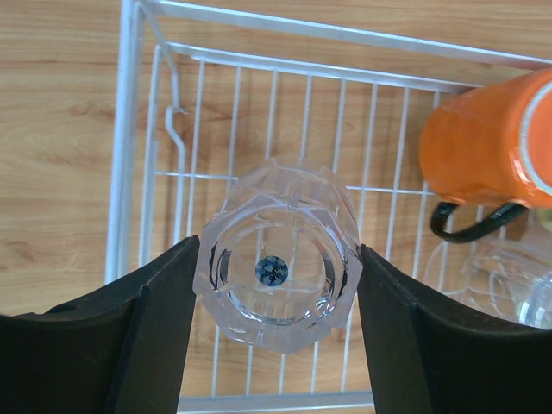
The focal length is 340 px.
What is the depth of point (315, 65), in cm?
28.4
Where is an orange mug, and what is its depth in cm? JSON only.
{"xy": [486, 146], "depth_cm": 20.2}
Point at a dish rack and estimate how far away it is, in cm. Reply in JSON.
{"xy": [393, 202], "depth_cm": 31.4}
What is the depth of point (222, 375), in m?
0.303
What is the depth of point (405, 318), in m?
0.083
